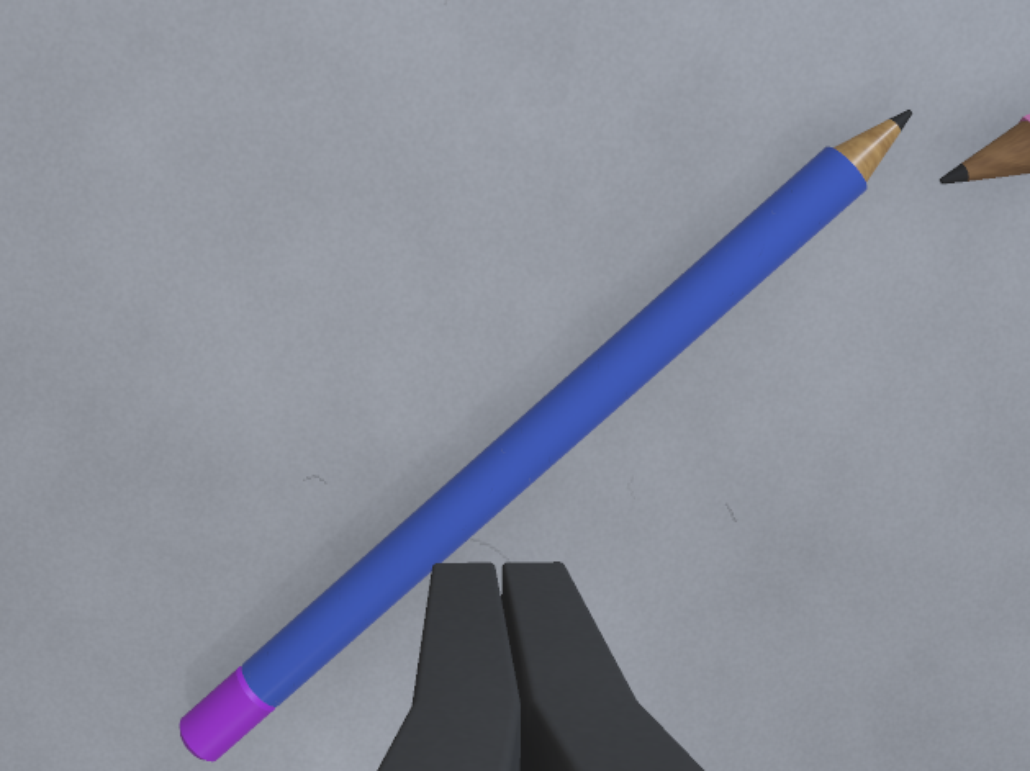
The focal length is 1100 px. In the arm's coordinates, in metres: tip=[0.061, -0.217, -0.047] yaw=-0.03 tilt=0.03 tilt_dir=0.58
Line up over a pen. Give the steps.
Pen: pixel (539, 439)
Where the gripper would land: (468, 512)
Gap right in the picture ≈ 0.010 m
Gap up in the picture ≈ 0.011 m
Picture right, in the arm's axes = (cos(yaw), sin(yaw)) = (cos(-0.03), sin(-0.03)) = (1.000, -0.030)
Picture up, in the arm's axes = (-sin(yaw), cos(yaw)) = (0.030, 1.000)
Move = gap right × picture right + gap up × picture up = 0.010 × (1.000, -0.030) + 0.011 × (0.030, 1.000) = (0.010, 0.011) m
New position = tip + move = (0.061, -0.217) + (0.010, 0.011) = (0.071, -0.206) m
Length of the move = √(0.010² + 0.011²) = 0.015 m
Lined up to begin with (within 0.02 m)? 0.015 < 0.02, so yes
